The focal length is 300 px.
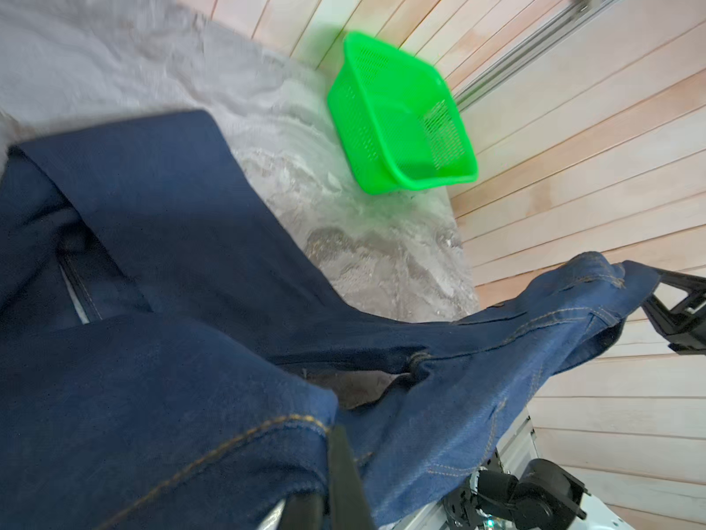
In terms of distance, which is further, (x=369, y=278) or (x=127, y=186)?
(x=369, y=278)

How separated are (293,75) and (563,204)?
63.9 cm

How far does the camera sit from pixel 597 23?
67.1 centimetres

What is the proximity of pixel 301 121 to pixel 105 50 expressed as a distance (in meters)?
0.262

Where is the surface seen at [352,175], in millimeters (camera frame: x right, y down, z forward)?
(-4, -152, 549)

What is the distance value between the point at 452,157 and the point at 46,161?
0.729 meters

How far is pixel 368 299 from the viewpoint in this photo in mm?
490

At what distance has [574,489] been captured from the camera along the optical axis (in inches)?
18.41

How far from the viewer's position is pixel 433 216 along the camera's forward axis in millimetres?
723

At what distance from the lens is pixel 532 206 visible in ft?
2.517

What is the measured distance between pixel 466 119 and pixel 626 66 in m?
0.302

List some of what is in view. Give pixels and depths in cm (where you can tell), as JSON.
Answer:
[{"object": "denim", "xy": [137, 367]}, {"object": "green plastic basket", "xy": [403, 183], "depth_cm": 47.8}]

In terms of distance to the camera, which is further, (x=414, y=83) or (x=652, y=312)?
(x=414, y=83)

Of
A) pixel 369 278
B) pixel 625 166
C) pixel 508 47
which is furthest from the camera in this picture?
pixel 508 47

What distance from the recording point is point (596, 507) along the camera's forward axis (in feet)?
1.471

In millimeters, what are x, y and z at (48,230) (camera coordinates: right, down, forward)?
(-242, -26, 212)

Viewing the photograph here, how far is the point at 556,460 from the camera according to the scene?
2.498 feet

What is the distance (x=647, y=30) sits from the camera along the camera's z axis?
0.631m
